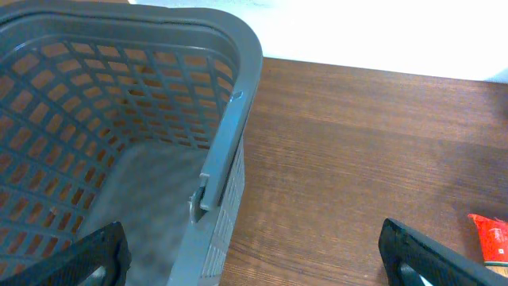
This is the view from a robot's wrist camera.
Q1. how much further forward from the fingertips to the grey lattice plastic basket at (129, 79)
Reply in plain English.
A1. Roughly 28.4 centimeters.

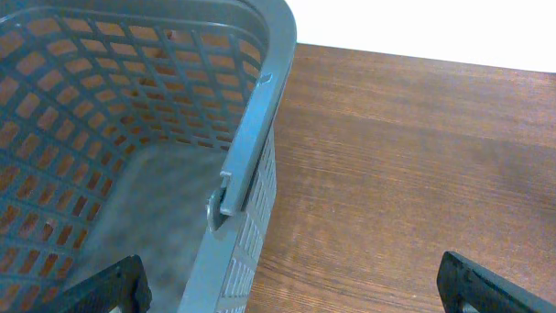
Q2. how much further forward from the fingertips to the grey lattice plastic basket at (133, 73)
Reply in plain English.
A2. Roughly 27.7 centimeters.

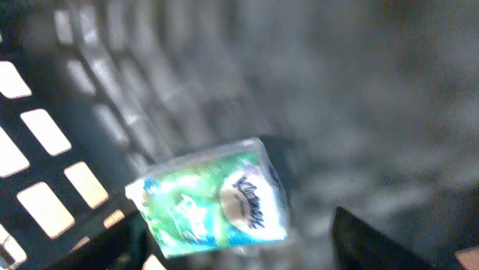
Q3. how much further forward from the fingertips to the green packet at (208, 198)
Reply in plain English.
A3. Roughly 2.3 centimeters.

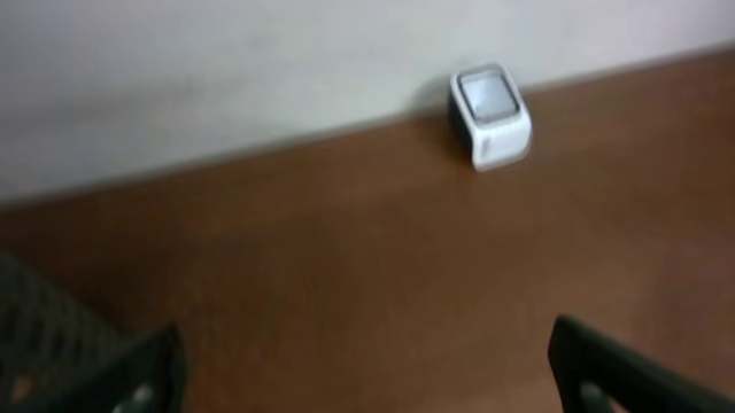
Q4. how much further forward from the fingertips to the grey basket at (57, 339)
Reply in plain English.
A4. Roughly 14.5 centimeters.

